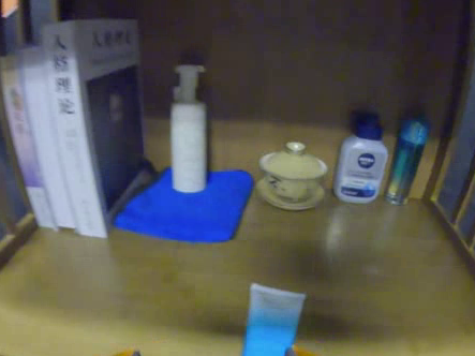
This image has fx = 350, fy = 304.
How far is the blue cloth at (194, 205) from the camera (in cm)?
41.1
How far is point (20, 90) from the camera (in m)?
0.278
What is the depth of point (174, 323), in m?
0.273
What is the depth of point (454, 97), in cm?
35.5
